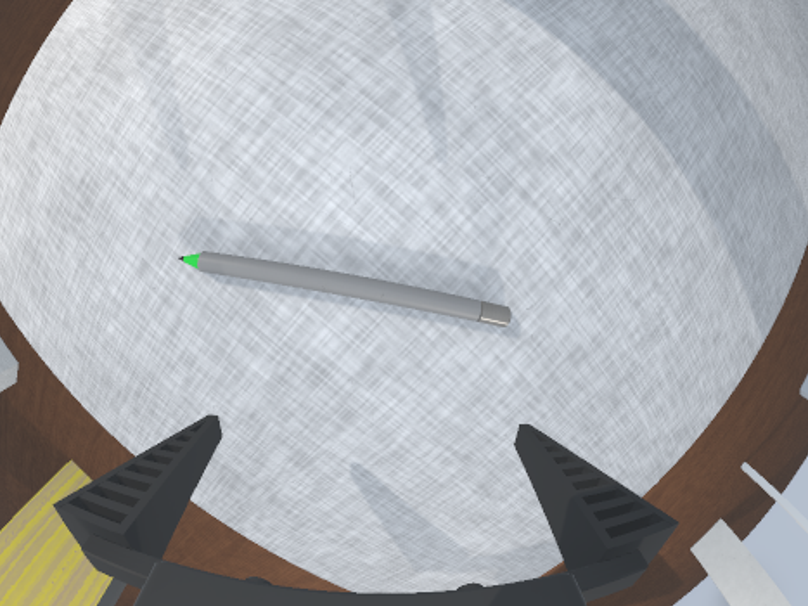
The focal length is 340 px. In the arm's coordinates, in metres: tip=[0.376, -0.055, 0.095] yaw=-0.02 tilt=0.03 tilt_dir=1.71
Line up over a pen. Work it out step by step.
Pen: pixel (350, 286)
Going straight down, the gripper lands at: (370, 376)
Gap right in the picture ~ -0.009 m
Gap up in the picture ~ 0.041 m
Picture right, in the arm's axes = (cos(yaw), sin(yaw)) = (cos(-0.02), sin(-0.02)) = (1.000, -0.020)
Picture up, in the arm's axes = (-sin(yaw), cos(yaw)) = (0.020, 1.000)
Move = gap right * picture right + gap up * picture up = -0.009 * (1.000, -0.020) + 0.041 * (0.020, 1.000) = (-0.008, 0.041) m
New position = tip + move = (0.376, -0.055) + (-0.008, 0.041) = (0.368, -0.014) m
Length of the move = sqrt((-0.008)**2 + 0.041**2) = 0.042 m
Already lined up (within 0.02 m)? 0.042 >= 0.02, so no
